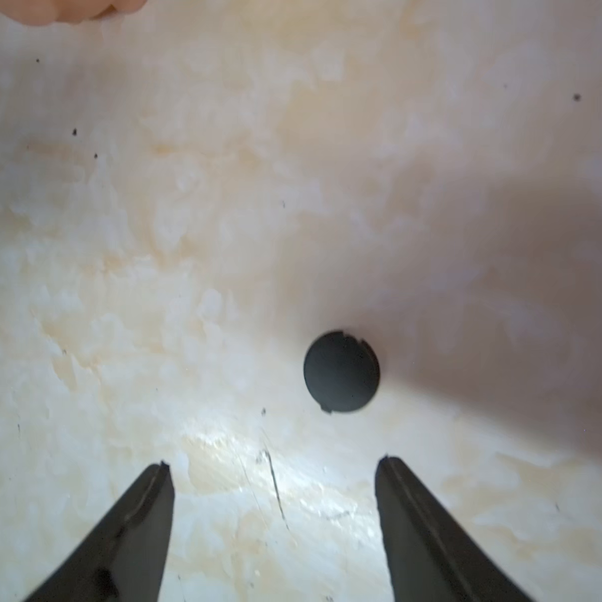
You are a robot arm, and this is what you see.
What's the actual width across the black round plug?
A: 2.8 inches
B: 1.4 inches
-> B: 1.4 inches
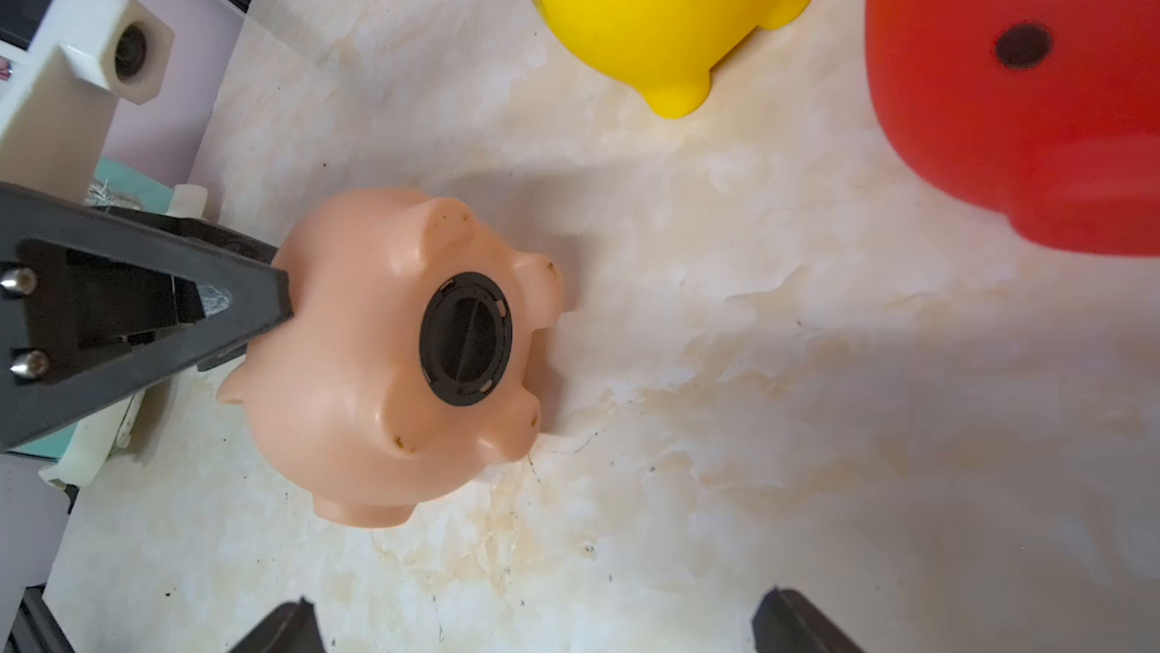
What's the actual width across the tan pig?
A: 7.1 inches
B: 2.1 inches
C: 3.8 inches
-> C: 3.8 inches
